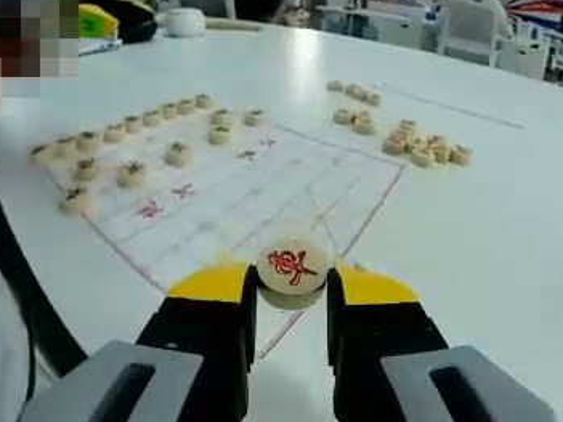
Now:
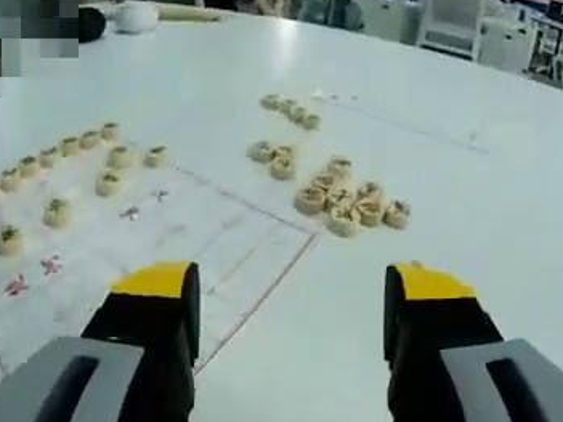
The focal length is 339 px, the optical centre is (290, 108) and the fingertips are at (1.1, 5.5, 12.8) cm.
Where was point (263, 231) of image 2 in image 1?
[363, 164]
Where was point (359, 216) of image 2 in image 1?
[433, 154]
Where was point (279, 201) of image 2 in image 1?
[368, 147]
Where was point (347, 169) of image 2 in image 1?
[414, 127]
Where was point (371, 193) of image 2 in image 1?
[437, 140]
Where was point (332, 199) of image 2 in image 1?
[411, 144]
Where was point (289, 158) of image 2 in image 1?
[367, 118]
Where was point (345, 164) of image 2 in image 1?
[412, 124]
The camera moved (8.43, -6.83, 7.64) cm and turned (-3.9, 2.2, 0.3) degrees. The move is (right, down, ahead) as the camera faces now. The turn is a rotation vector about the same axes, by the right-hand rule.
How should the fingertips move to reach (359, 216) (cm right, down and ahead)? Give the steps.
Match in image 1: (433, 154)
Lens distortion: small
Without the rotation = (433, 154) rotated by (3.9, -2.2, -0.3) degrees = (417, 129)
Shift in y = 129 − 216 = -87 px
Pixels from centre = 129 − 108 = 21 px
Depth = (focal length × move down − pixels from centre × move ahead) ÷ shift = (339 × (-6.83) − 21 × 7.64) ÷ (-87) = (-2315.37 − 160.44) ÷ (-87) = -2475.81 ÷ (-87) = 28.5 cm
Right of the camera ≈ 6.1 cm
Down from the camera ≈ 9.6 cm
From the fingertips = (right, down, depth) − fingertips = (6.1, 9.6, 28.5) − (1.1, 5.5, 12.8) = (5.0, 4.1, 15.7) cm
Would the fingertips close on that exact spot? no
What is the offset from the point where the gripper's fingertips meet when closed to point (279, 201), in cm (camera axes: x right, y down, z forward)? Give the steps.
Match in image 1: (368, 147)
Lens distortion: small
Without the rotation = (368, 147) rotated by (3.9, -2.2, -0.3) degrees = (354, 123)
Shift in y = 123 − 201 = -78 px
Pixels from centre = 123 − 108 = 15 px
Depth = (focal length × move down − pixels from centre × move ahead) ÷ shift = (339 × (-6.83) − 15 × 7.64) ÷ (-78) = (-2315.37 − 114.6) ÷ (-78) = -2429.97 ÷ (-78) = 31.2 cm
Right of the camera ≈ -1.0 cm
Down from the camera ≈ 8.8 cm
From the fingertips = (right, down, depth) − fingertips = (-1.0, 8.8, 31.2) − (1.1, 5.5, 12.8) = (-2.1, 3.3, 18.4) cm
Would the fingertips close on that exact spot? no
